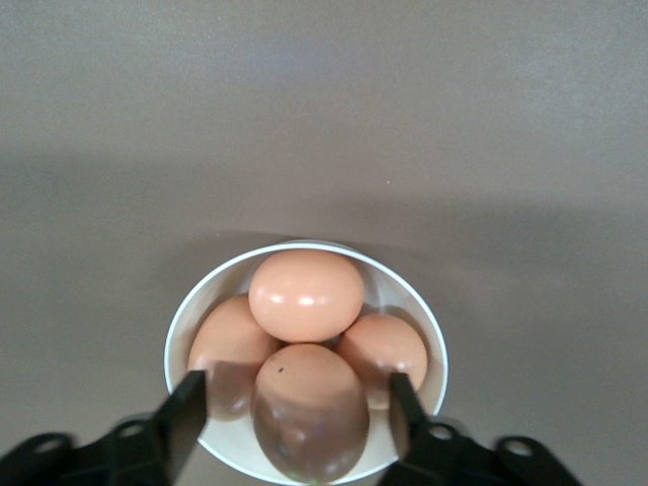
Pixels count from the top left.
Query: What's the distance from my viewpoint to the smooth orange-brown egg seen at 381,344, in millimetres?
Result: 162 mm.
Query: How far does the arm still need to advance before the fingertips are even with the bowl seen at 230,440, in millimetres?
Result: 13 mm.
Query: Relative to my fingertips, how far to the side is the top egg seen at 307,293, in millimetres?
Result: Right 3 mm.
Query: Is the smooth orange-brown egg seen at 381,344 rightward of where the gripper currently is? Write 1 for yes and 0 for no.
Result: 1
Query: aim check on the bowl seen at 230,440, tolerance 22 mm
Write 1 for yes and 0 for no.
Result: 0
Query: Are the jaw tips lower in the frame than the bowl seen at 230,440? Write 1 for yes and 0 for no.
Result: 0.
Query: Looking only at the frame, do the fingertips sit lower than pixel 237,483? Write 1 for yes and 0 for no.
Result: 0.
